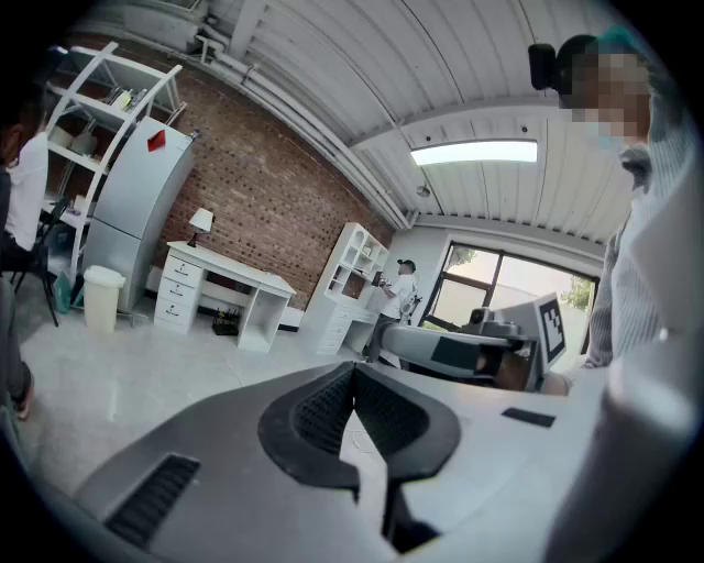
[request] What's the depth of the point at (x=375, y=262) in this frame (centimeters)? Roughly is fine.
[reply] 296 cm
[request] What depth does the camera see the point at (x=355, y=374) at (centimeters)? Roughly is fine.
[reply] 10 cm
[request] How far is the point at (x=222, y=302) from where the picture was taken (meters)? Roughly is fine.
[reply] 1.72 m
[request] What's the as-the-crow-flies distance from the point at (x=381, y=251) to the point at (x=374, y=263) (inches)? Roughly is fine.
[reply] 10 in
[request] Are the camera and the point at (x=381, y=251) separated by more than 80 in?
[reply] Yes
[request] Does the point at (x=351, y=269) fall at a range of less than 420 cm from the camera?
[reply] Yes
